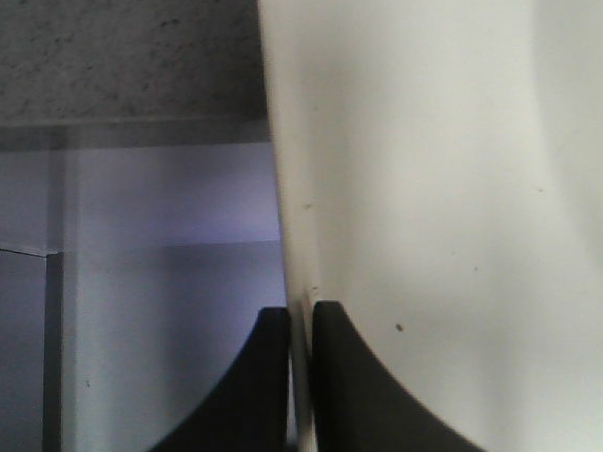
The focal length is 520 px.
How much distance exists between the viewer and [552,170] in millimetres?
159

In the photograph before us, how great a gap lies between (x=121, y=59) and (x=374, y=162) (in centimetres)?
15.6

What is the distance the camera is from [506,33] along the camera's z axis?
164 millimetres

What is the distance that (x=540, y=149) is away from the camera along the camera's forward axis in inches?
6.30

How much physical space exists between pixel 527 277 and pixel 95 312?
0.949m

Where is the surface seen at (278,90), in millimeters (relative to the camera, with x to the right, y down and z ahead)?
(-7, -42, 160)

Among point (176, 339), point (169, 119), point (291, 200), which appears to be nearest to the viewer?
point (291, 200)

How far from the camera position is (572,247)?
157 millimetres

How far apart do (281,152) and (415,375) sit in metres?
0.075

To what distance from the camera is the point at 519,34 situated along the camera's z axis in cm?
16.4

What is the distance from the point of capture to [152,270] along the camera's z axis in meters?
0.977

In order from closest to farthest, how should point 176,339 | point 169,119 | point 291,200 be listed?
point 291,200 → point 169,119 → point 176,339

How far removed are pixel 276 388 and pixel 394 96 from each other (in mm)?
105

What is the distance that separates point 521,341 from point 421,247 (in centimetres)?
3.8

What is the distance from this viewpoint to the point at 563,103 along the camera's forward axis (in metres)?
0.163

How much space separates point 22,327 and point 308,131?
33.96 inches

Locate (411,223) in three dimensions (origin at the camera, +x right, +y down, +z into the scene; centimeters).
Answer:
(3.2, -0.1, 15.3)

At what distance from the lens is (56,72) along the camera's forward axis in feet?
0.815

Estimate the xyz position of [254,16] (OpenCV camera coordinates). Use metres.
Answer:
(-0.023, -0.104, 0.256)

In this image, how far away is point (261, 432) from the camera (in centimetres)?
7.0

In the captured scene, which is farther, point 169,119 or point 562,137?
point 169,119

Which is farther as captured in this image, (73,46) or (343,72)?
(73,46)
